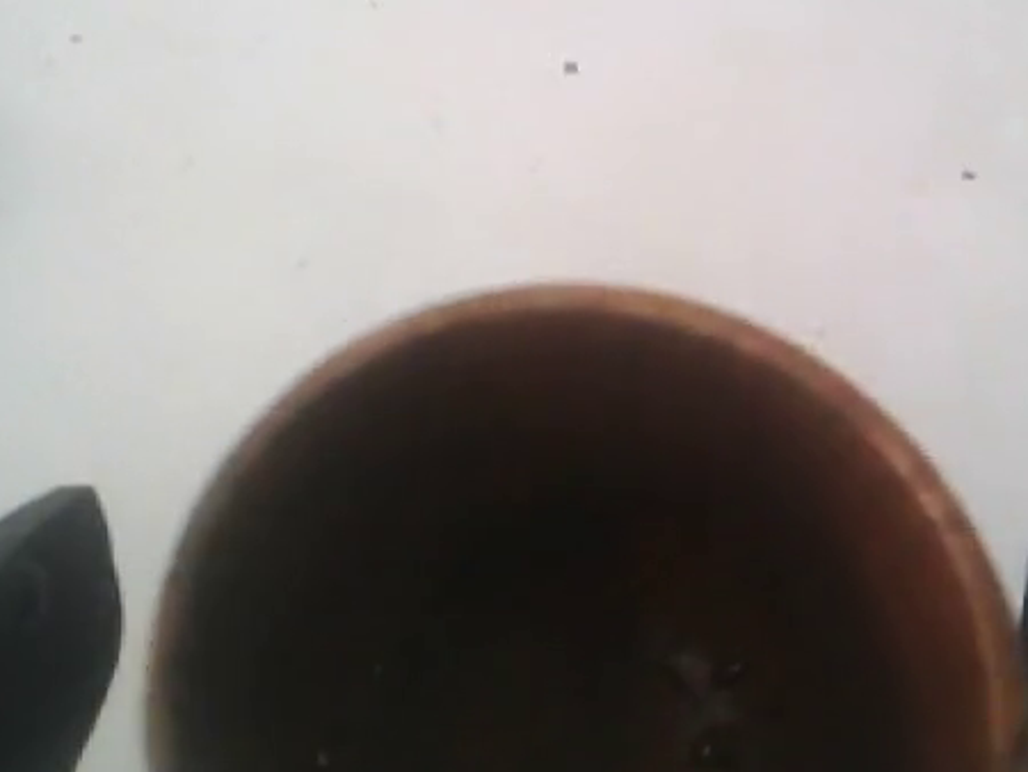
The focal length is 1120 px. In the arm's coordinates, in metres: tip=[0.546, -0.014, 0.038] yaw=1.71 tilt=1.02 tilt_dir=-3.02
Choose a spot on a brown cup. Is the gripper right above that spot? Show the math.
Brown cup: at (574, 604)
Going straight down, the gripper lands at: (562, 733)
Error right in the image ≈ 0.001 m
Error up in the image ≈ 0.017 m
Image right, in the arm's axes = (cos(yaw), sin(yaw)) = (cos(1.71), sin(1.71)) = (-0.139, 0.990)
Image up, in the arm's axes = (-sin(yaw), cos(yaw)) = (-0.990, -0.139)
Move = error right × image right + error up × image up = 0.001 × (-0.139, 0.990) + 0.017 × (-0.990, -0.139) = (-0.017, -0.001) m
Goal = tip + move = (0.546, -0.014) + (-0.017, -0.001) = (0.529, -0.015) m
Length of the move = √((-0.017)² + (-0.001)²) = 0.017 m
Lined up (within 0.02 m)? 0.017 < 0.02, so yes
